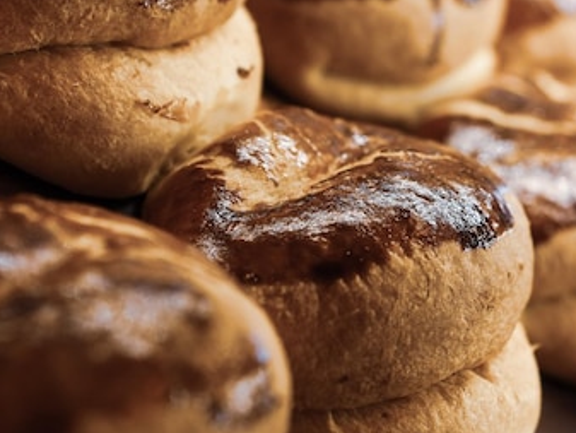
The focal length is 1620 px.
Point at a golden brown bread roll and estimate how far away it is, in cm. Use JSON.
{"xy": [358, 249], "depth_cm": 36.0}
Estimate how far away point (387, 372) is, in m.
0.367
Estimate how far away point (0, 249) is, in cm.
30.6
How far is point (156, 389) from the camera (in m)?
0.293
